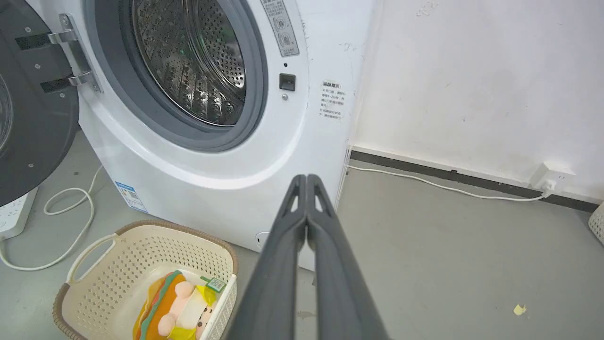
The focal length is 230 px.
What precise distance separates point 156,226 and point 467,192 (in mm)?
985

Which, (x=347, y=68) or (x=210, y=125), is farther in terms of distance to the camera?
(x=210, y=125)

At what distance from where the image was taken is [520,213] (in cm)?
77.1

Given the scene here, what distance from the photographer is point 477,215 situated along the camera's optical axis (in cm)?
76.1

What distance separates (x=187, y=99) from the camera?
0.542 m

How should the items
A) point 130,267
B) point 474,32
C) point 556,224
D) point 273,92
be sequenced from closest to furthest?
point 273,92
point 130,267
point 474,32
point 556,224

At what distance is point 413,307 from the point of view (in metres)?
0.546

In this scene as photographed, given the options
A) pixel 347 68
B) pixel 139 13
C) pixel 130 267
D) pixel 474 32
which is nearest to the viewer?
pixel 347 68

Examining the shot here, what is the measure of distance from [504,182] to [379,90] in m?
0.557

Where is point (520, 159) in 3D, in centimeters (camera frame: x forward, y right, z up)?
(75.6, 74.2, 2.9)

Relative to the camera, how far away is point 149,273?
572 millimetres

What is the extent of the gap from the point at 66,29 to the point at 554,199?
144.1cm

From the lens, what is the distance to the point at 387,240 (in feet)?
2.247

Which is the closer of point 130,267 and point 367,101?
point 130,267

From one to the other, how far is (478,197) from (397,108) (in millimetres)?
441

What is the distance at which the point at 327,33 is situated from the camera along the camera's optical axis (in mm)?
253

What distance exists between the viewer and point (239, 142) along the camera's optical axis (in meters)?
0.419

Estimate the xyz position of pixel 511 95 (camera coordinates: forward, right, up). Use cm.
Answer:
(66.0, 62.1, 21.5)

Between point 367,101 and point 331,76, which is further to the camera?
point 367,101

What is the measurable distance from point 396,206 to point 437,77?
16.85 inches

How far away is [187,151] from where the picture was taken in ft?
1.574

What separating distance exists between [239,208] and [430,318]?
51.3cm

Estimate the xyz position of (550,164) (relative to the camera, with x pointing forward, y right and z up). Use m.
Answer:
(0.738, 0.837, 0.011)
